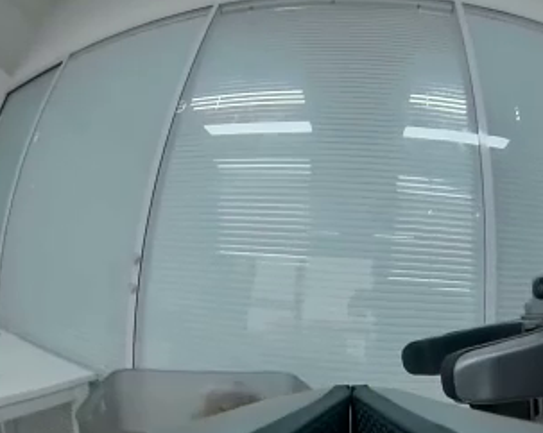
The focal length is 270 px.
The distance from the camera to the spot at (395, 267) is 67 centimeters.
From the viewpoint of this photo, the spot at (362, 280) is 68 centimeters away.
Taking depth into account, the spot at (362, 280) and the spot at (395, 267) are 10 centimeters apart.
As far as I can tell, the spot at (206, 174) is 94 centimeters from the camera.
From the lens, the spot at (230, 117) is about 98 centimeters away.
The distance from the camera to the spot at (183, 67) is 113 centimeters.
The spot at (328, 108) is at a depth of 87 centimeters.
The Euclidean distance from the spot at (328, 108) to the spot at (206, 174) measures 46 centimeters.
